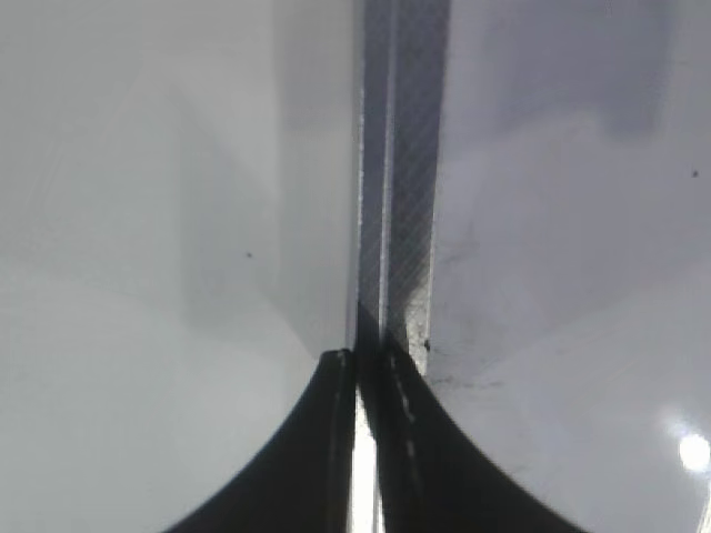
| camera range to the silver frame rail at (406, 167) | 11.0 centimeters. |
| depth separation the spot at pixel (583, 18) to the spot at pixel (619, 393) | 2.5 centimeters. |
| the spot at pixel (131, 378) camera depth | 12.6 centimeters. |
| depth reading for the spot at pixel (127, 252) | 11.6 centimeters. |
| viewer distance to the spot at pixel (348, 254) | 11.6 centimeters. |
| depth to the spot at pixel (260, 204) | 11.4 centimeters. |
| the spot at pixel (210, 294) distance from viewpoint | 12.0 centimeters. |
